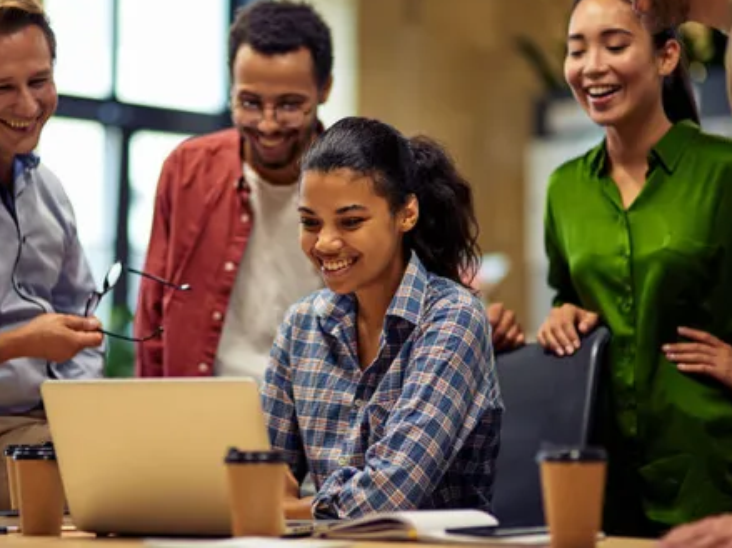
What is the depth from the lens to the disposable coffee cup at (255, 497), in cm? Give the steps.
Edges: (257, 450), (257, 536)
True size across the view ≈ 11.0 cm
Size in the image = 536 − 450 = 86 px
Focal length ≈ 1510 px
Depth = focal length × true size / size in the image = 1510 × 11.0 / 86 = 193.1 cm
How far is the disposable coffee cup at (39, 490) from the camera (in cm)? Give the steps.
Edges: (36, 445), (43, 535)
True size across the view ≈ 13.2 cm
Size in the image = √((43 − 36)² + (535 − 445)²) = 90 px
Depth = focal length × true size / size in the image = 1510 × 13.2 / 90 = 221.5 cm
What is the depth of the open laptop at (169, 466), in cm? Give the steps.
Edges: (54, 447), (269, 447)
True size across the view ≈ 29.6 cm
Size in the image = 269 − 54 = 215 px
Depth = focal length × true size / size in the image = 1510 × 29.6 / 215 = 207.9 cm
